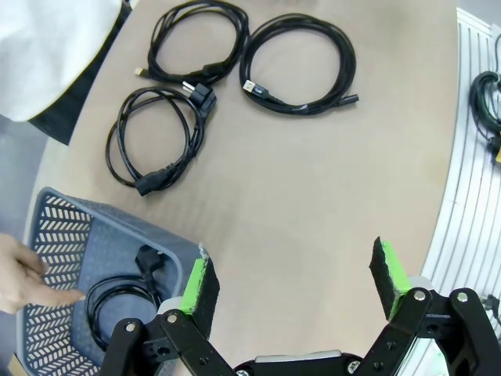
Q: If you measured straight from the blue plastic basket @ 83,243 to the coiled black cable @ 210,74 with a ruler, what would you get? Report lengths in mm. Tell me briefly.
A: Somewhere around 324 millimetres.
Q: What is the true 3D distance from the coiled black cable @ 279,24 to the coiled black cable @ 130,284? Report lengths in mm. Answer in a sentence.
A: I'd say 450 millimetres.
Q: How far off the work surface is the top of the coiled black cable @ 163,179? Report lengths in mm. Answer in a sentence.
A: Its top is 37 millimetres up.
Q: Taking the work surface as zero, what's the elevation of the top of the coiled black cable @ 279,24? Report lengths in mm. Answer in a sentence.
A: It reaches 20 millimetres.
